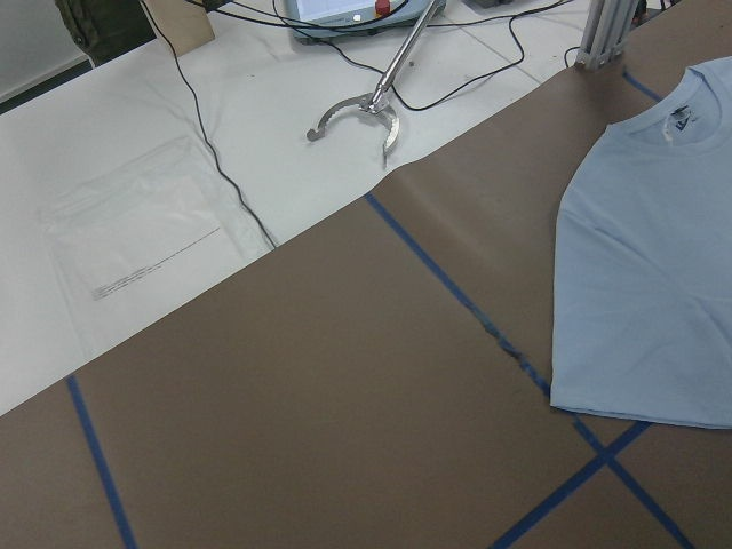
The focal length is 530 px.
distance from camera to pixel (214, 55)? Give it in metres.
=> 0.96
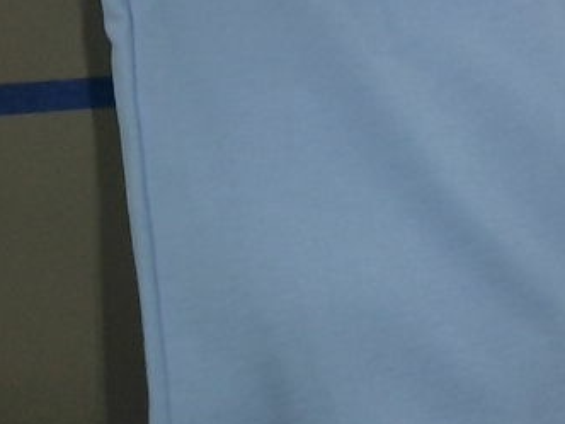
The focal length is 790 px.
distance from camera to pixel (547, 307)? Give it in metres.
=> 0.23
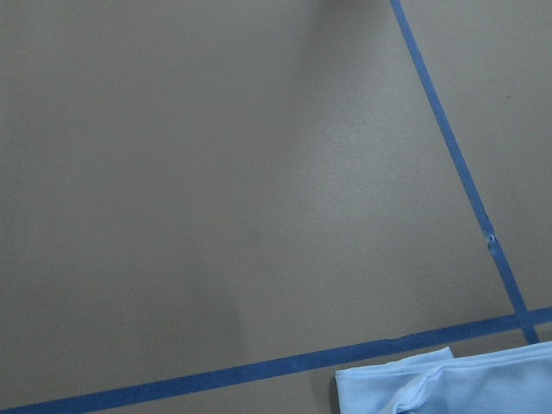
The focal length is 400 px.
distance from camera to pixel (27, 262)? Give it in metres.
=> 0.26
